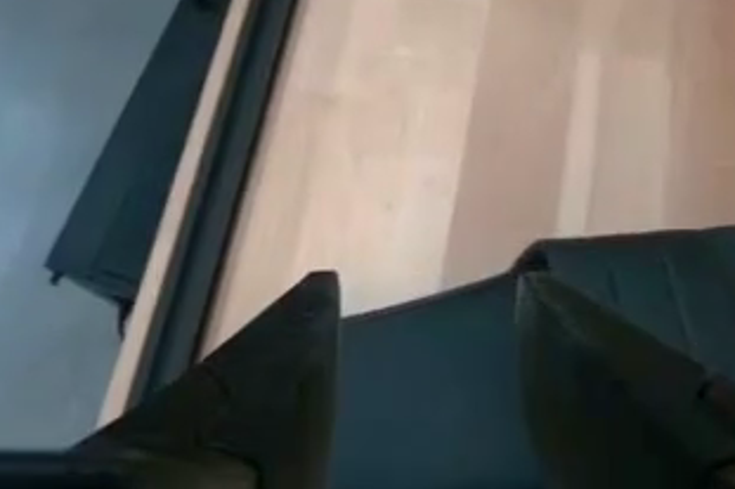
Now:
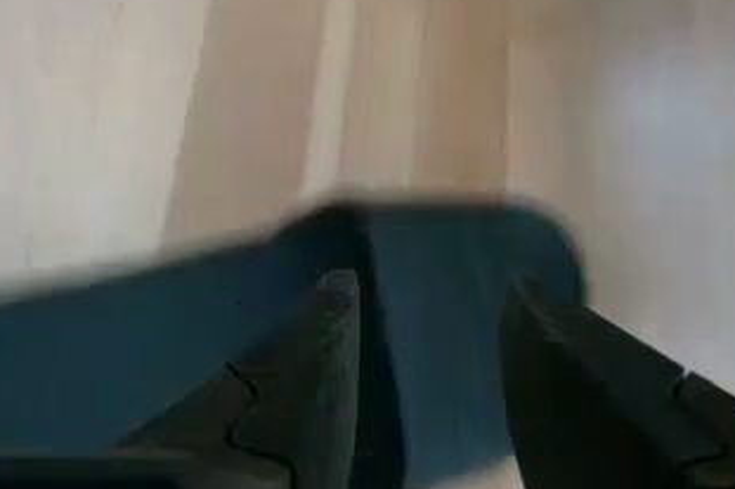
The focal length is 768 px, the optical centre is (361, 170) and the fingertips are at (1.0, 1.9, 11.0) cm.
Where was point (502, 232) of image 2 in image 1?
[713, 251]
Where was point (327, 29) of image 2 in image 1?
[574, 101]
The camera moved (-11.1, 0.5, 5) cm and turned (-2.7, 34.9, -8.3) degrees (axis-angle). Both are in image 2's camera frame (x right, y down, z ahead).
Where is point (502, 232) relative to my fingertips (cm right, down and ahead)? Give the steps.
In image 1: (713, 251)
Lens distortion: small
Corrected for the turn = (713, 251) rotated by (2.7, -34.9, 8.3) degrees = (211, 222)
Parallax in x = 211 − 502 = -291 px
Pixels from centre = 211 − 361 = -150 px
Depth = (focal length × move right − pixels from centre × move ahead) ÷ parallax = (768 × (-11.1) − (-150) × 5) ÷ (-291) = (-8524.8 − (-750)) ÷ (-291) = -7774.8 ÷ (-291) = 26.7 cm
Right of the camera = (x − centre x) × depth ÷ focal length = (502 − 361) × 26.7 ÷ 768 = 4.9 cm
Down from the camera = (y − centre y) × depth ÷ focal length = (232 − 170) × 26.7 ÷ 768 = 2.2 cm
From the fingertips = (right, down, depth) − fingertips = (4.9, 2.2, 26.7) − (1.0, 1.9, 11.0) = (3.9, 0.3, 15.7) cm
Between the fingers? no
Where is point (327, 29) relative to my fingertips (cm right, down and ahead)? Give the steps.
In image 1: (574, 101)
Lens distortion: small
Corrected for the turn = (574, 101) rotated by (2.7, -34.9, 8.3) degrees = (103, 59)
Parallax in x = 103 − 327 = -224 px
Pixels from centre = 103 − 361 = -258 px
Depth = (focal length × move right − pixels from centre × move ahead) ÷ parallax = (768 × (-11.1) − (-258) × 5) ÷ (-224) = (-8524.8 − (-1290)) ÷ (-224) = -7234.8 ÷ (-224) = 32.3 cm
Right of the camera = (x − centre x) × depth ÷ focal length = (327 − 361) × 32.3 ÷ 768 = -1.4 cm
Down from the camera = (y − centre y) × depth ÷ focal length = (29 − 170) × 32.3 ÷ 768 = -5.9 cm
From the fingertips = (right, down, depth) − fingertips = (-1.4, -5.9, 32.3) − (1.0, 1.9, 11.0) = (-2.4, -7.8, 21.3) cm
Between the fingers? no
